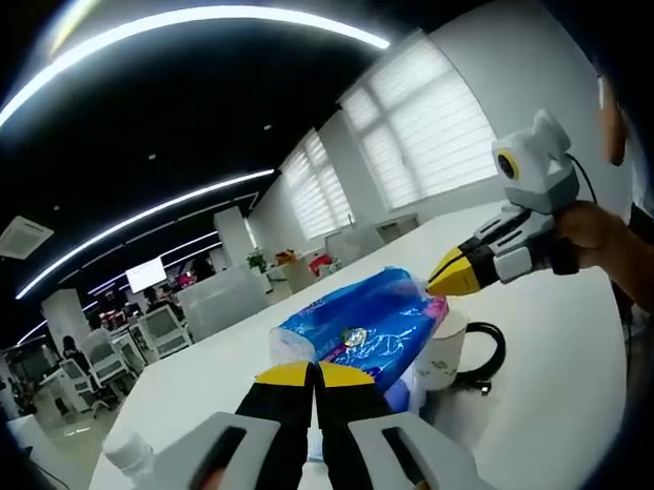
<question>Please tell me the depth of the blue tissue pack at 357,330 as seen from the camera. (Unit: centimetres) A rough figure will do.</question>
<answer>14 centimetres</answer>
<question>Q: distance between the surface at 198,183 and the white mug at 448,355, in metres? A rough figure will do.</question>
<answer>4.30 metres</answer>
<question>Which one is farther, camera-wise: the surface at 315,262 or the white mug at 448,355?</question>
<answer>The surface at 315,262</answer>
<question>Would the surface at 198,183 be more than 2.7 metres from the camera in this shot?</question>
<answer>Yes</answer>
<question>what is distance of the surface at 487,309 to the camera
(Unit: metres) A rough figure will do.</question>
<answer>0.32 metres</answer>
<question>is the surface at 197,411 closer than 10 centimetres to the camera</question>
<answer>No</answer>
